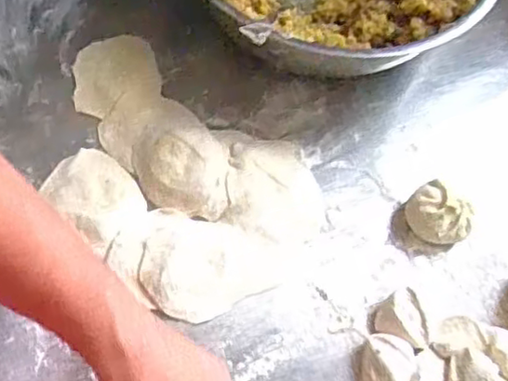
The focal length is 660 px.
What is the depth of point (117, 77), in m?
0.53
